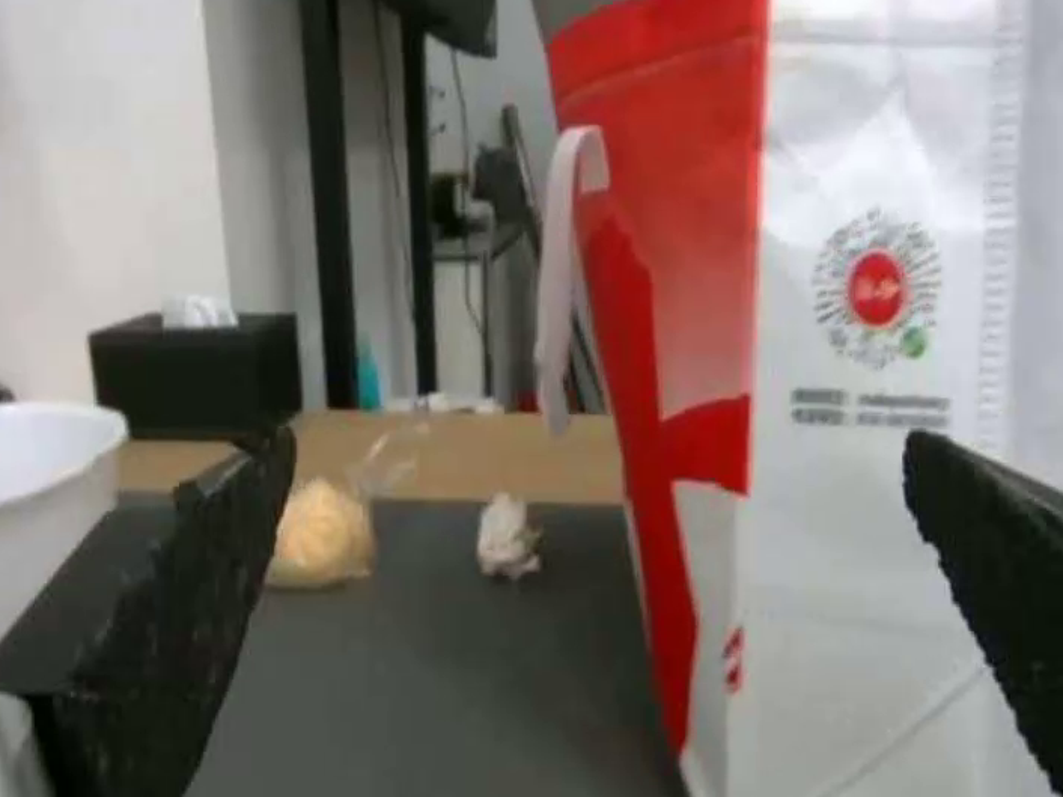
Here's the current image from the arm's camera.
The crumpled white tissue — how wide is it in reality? Roughly 4.5 cm.
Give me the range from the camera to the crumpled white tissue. Roughly 53.9 cm.
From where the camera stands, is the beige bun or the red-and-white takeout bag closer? The red-and-white takeout bag.
